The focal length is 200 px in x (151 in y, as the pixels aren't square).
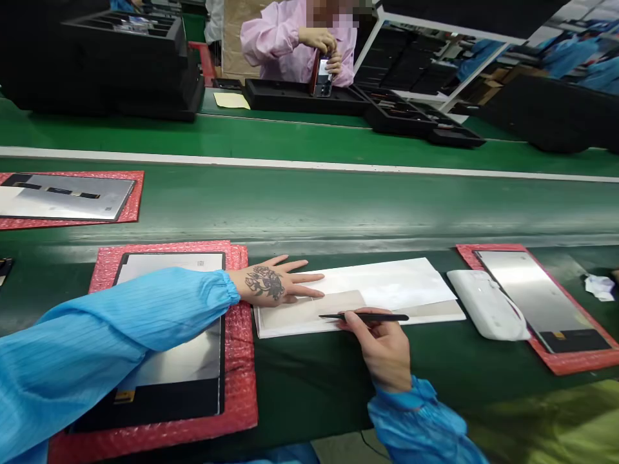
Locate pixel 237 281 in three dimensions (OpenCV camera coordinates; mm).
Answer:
(-88, 81, 235)

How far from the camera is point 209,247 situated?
0.296 metres

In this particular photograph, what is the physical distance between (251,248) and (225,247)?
0.062m

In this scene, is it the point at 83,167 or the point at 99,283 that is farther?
the point at 83,167

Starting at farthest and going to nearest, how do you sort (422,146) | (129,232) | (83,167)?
(422,146) > (83,167) > (129,232)

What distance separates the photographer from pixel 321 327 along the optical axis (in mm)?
324

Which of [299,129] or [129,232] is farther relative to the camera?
[299,129]

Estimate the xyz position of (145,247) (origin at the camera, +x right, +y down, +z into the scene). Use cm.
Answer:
(-25.0, 3.2, 25.7)

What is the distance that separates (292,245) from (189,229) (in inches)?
8.17

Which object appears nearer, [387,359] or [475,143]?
[387,359]

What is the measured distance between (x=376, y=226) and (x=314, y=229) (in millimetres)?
159

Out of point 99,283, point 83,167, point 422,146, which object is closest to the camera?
point 99,283

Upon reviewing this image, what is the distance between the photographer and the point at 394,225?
552 millimetres

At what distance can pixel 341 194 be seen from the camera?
54.8 cm

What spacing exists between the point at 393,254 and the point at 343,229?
0.383 ft

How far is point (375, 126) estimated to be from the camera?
2.796ft

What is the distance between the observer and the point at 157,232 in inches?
12.68

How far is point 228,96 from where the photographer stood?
2.430ft

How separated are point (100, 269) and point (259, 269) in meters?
0.230

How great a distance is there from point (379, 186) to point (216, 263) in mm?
521

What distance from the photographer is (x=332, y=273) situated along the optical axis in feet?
1.268

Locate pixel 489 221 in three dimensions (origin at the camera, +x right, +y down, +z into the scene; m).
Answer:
(0.473, -0.038, 0.699)

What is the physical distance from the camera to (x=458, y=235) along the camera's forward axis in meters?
0.600
